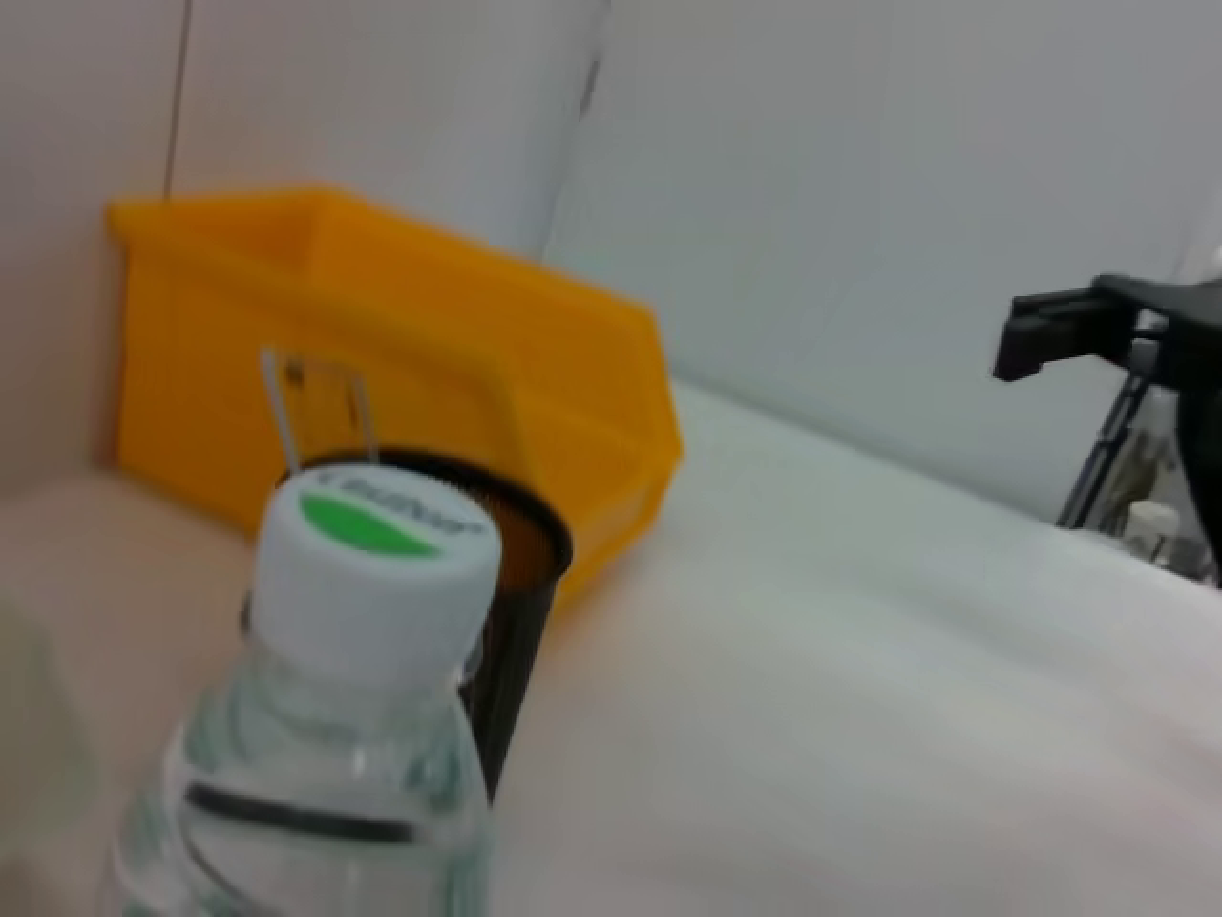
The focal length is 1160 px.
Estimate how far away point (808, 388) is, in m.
0.82
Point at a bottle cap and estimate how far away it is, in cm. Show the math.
Position in the image: (379, 558)
Opposite edges: (256, 552), (490, 599)
Apparent span = √((490 - 256)² + (599 - 552)²) = 239 px
Physical span ≈ 3.1 cm
Depth = focal length × physical span / apparent span = 1160 × 3.1 / 239 = 15.0 cm
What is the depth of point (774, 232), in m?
0.80
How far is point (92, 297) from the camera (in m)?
0.47
